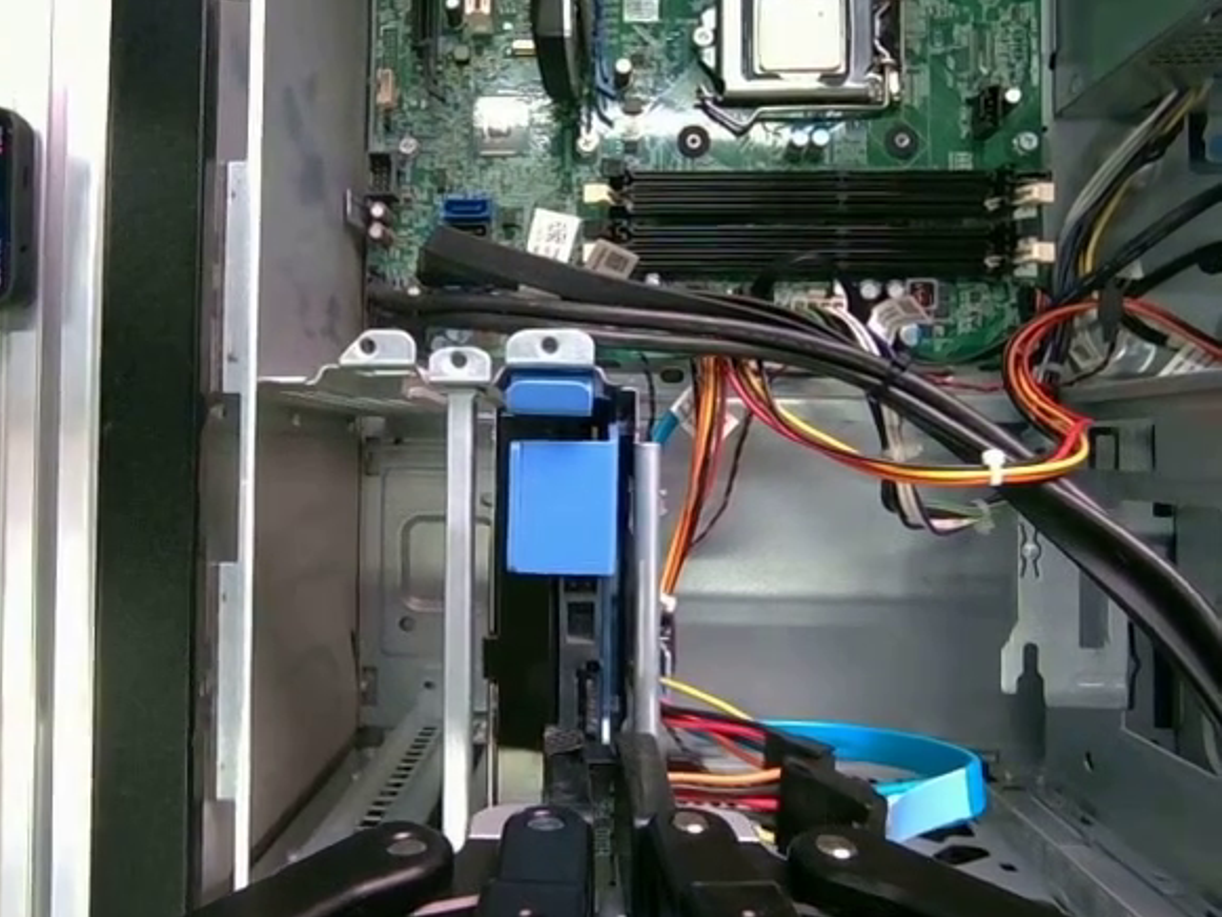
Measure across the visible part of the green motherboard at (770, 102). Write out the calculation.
Real span ≈ 24.6 cm
Opposite edges: (373, 102), (1042, 102)
Span in pixels = 1042 − 373 = 669 px
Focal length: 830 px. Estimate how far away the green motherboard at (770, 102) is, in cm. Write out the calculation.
Depth = focal length × real span / span in pixels = 830 × 24.6 / 669 = 30.5 cm
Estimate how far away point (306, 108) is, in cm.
25.4
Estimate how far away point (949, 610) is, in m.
0.31
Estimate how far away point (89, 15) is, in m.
0.34
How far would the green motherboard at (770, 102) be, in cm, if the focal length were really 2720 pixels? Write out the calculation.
Depth = focal length × real span / span in pixels = 2720 × 24.6 / 669 = 100.0 cm
